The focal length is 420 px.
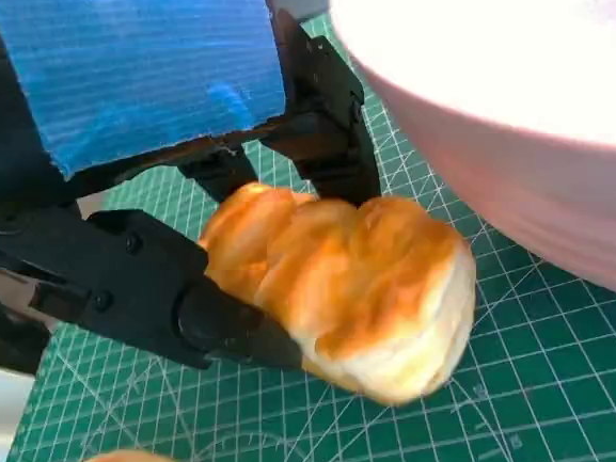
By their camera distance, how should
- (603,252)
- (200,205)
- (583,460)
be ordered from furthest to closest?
(200,205)
(583,460)
(603,252)

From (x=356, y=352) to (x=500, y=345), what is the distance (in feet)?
0.167

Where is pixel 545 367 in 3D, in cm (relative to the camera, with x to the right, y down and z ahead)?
(6.9, 4.0, 12.2)

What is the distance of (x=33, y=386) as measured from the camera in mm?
208

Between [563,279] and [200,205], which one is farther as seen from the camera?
[200,205]

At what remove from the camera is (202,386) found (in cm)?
16.6

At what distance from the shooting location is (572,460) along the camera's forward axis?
0.106 metres

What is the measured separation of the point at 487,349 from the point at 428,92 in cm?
9.7

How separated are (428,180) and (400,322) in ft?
0.310

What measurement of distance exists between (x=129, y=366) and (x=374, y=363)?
0.425ft

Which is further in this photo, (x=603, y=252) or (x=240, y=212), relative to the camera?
(x=240, y=212)

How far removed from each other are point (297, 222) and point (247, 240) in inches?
0.68

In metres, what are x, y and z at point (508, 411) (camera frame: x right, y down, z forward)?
(0.057, 0.051, 0.118)

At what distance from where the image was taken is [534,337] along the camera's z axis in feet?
0.421

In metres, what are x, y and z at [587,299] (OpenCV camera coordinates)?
(0.085, 0.021, 0.129)

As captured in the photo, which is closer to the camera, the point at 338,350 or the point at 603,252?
the point at 603,252

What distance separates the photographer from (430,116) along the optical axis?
6.7 centimetres

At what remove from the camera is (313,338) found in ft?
0.392

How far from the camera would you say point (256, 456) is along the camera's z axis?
0.458ft

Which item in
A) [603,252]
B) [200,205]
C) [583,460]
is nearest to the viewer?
[603,252]

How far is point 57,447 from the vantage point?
17.7 centimetres

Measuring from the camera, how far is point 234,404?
0.155 meters
